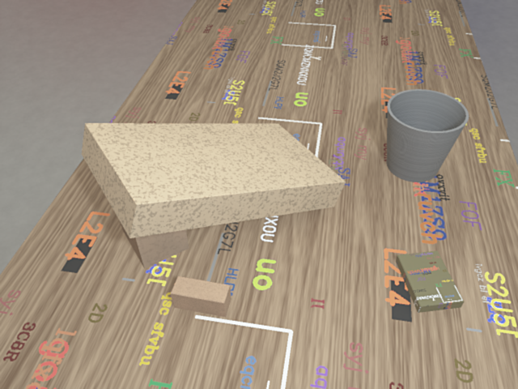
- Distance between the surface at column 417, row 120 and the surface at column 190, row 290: 14.1 inches
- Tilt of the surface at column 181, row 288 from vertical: 90 deg
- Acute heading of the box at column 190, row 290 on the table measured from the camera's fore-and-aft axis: 77 deg
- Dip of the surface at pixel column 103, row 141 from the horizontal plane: 20 deg
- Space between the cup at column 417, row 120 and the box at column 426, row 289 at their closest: 4.5 inches
